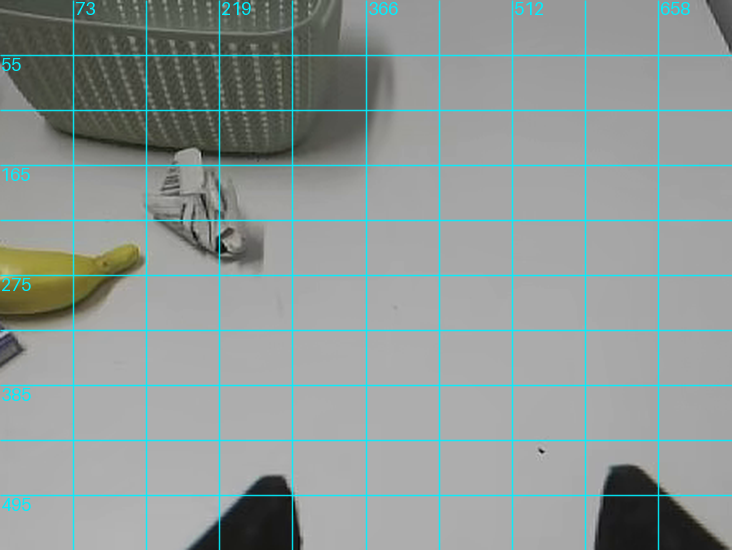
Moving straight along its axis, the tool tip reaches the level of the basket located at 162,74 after 0.383 m.
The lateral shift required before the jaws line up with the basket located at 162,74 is 0.154 m to the left.
